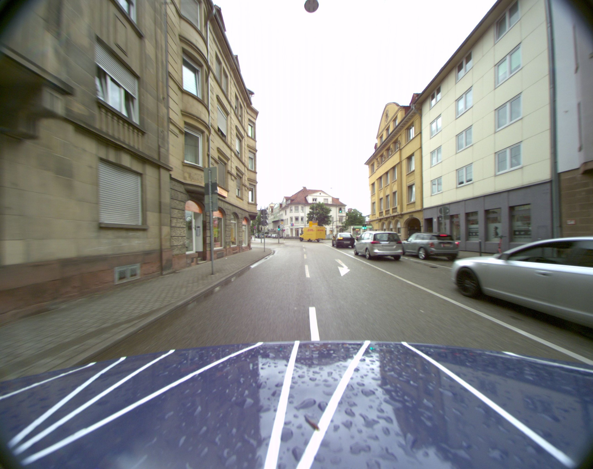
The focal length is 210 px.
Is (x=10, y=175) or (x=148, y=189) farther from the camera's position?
(x=148, y=189)

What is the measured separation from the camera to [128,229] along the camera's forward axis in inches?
256

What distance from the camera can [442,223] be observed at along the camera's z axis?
17.6m

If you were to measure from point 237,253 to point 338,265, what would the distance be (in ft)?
29.9

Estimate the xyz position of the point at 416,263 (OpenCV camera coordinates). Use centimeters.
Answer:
(632, 143, 1107)

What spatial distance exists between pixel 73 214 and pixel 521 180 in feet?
60.0

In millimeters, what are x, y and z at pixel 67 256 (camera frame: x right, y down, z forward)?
(-5097, 443, 4620)

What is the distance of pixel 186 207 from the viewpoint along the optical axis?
32.1 ft

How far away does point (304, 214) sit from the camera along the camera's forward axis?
66.1m

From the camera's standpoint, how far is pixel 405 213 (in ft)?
77.0

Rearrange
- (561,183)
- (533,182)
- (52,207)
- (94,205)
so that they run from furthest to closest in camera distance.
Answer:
(533,182)
(561,183)
(94,205)
(52,207)

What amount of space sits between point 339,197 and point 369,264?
233ft

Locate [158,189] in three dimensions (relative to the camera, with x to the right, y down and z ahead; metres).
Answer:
(-5.08, -1.74, 7.60)

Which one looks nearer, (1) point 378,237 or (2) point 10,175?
(2) point 10,175

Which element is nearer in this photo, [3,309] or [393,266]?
[3,309]

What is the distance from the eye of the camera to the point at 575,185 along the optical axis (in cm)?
887

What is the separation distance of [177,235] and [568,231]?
668 inches

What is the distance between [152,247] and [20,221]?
362 centimetres

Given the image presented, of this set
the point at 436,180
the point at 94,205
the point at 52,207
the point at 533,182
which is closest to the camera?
the point at 52,207

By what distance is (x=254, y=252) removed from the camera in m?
19.2

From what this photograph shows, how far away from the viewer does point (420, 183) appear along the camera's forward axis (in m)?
20.7

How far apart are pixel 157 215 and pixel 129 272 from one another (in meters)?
2.22

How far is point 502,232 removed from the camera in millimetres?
12076
